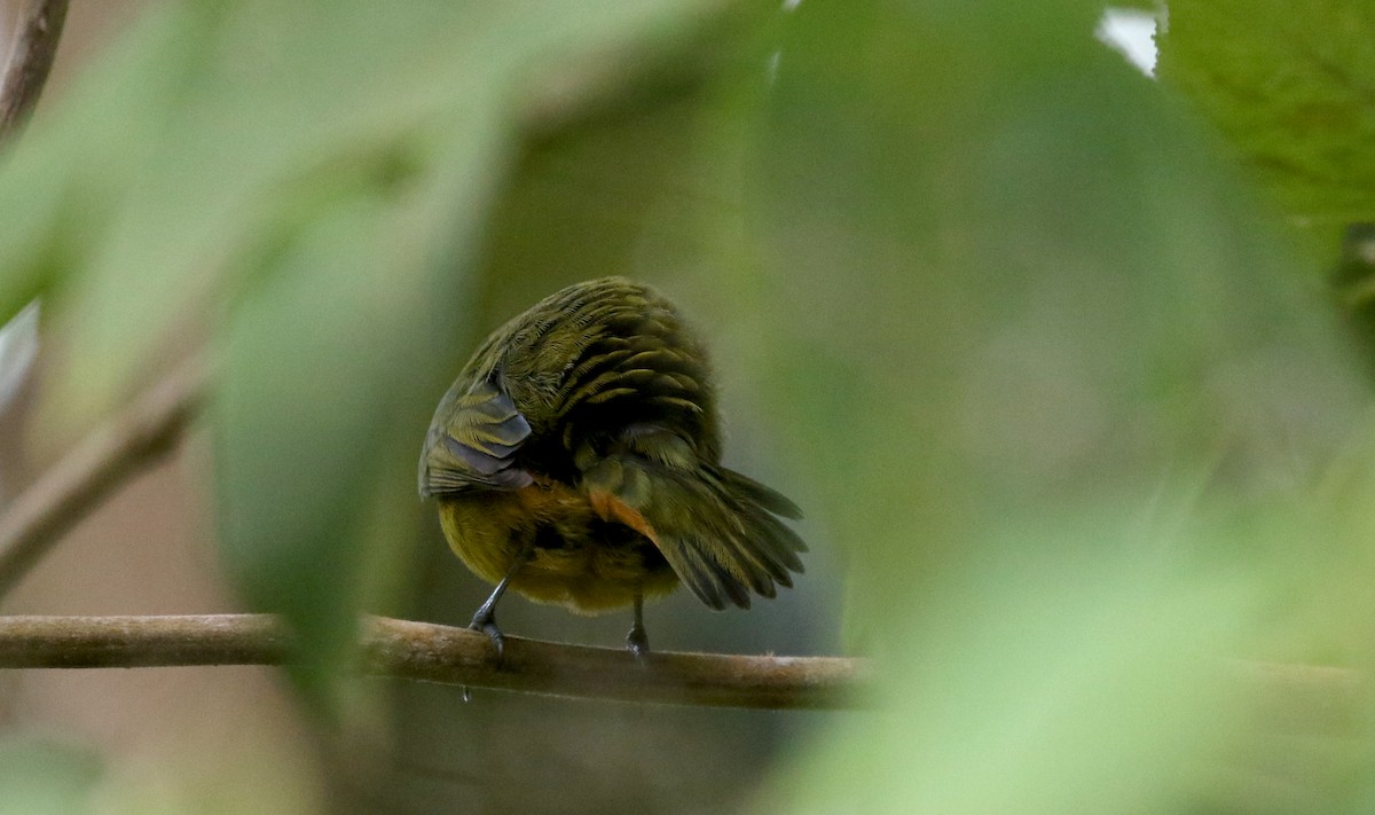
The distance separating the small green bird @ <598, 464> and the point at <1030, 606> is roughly 7 inches.
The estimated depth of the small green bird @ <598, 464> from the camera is 12 inches.
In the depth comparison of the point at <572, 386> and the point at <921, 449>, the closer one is the point at <921, 449>.
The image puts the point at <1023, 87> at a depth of 7 inches.
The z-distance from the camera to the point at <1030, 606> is 6 inches.
